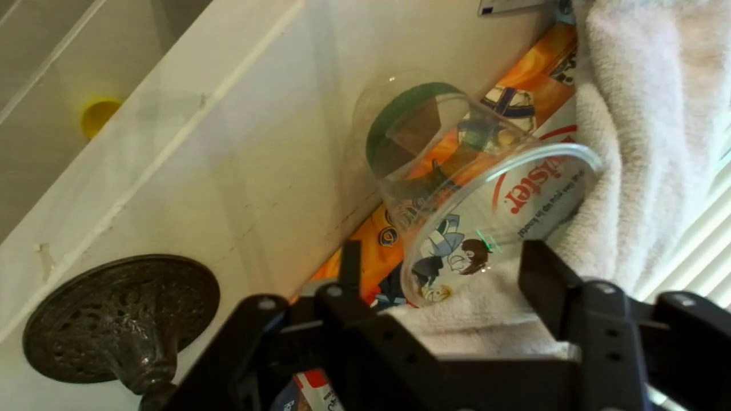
Prompt: Which object has the greater depth, the dark metal candlestick at x=120, y=314 or the orange box at x=377, y=240?
Response: The orange box is further.

Prompt: How far off is the orange box at x=377, y=240 from the dark metal candlestick at x=120, y=314?
Response: Just about 0.153 metres.

Prompt: What depth would a depth sensor at the camera report for the spot at pixel x=77, y=86?
Response: 0.484 metres.

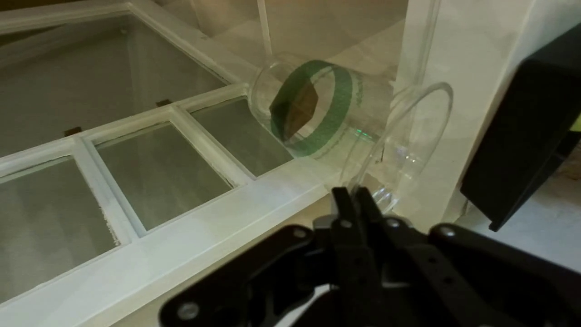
Prompt: Which object has the greater depth, the spot at pixel x=532, y=152 or the open cabinet door at x=291, y=182?
Response: The open cabinet door at x=291, y=182 is further.

Prompt: How far off is the spot at pixel x=532, y=152 from the open cabinet door at x=291, y=182?
Response: Just about 0.226 metres.

Prompt: What depth would a depth sensor at the camera report for the spot at pixel x=306, y=198?
Response: 0.376 metres.

